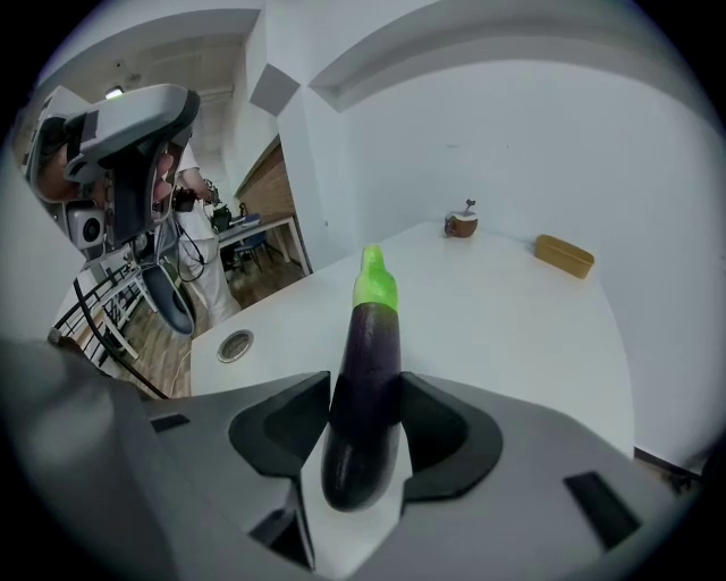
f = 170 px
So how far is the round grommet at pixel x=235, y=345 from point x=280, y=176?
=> 217.9cm
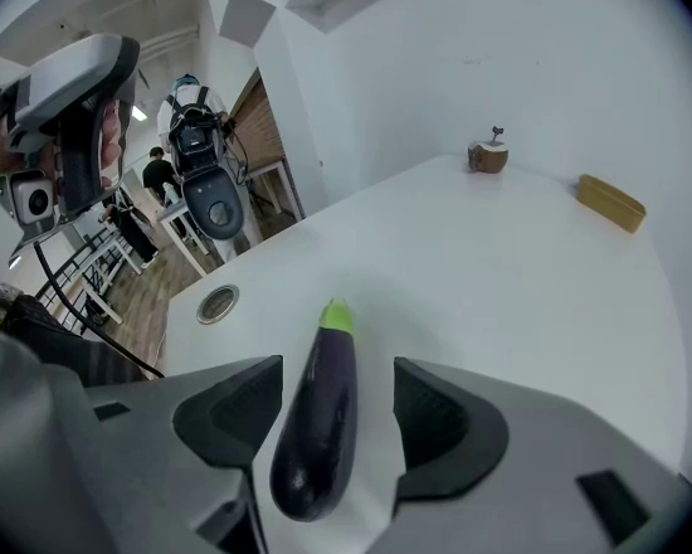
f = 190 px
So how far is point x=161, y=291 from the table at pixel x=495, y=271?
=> 312.7cm
